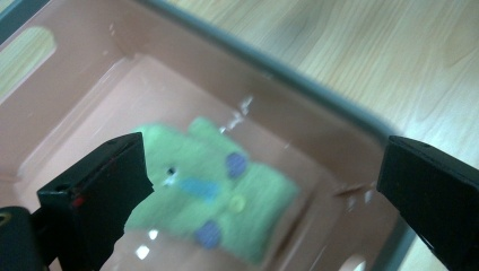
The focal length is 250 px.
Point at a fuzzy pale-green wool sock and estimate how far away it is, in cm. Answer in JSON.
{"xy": [217, 204], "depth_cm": 15.2}
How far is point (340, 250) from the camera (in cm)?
14.7
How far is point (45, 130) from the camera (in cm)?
22.5
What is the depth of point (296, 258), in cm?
17.5
